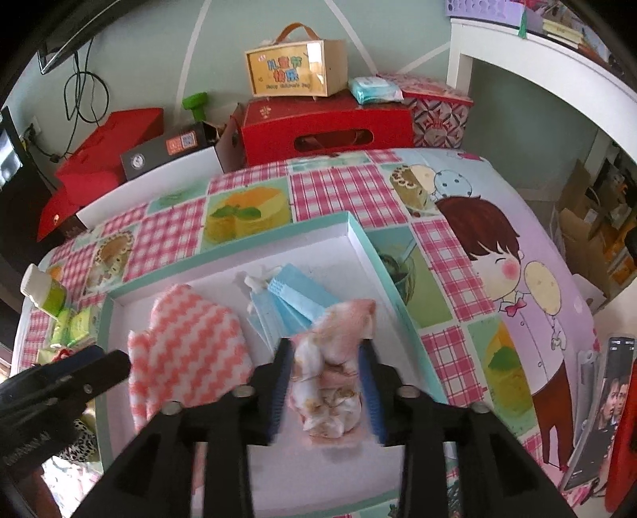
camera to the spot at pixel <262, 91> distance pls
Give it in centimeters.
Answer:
42.8 centimeters
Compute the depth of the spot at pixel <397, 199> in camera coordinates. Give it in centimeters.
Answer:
27.7 centimeters
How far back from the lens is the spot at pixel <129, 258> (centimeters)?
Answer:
26.9 centimeters
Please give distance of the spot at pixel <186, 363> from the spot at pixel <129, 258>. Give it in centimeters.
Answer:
22.7 centimeters
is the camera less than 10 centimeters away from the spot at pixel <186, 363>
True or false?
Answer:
false
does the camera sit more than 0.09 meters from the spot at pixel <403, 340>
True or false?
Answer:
true
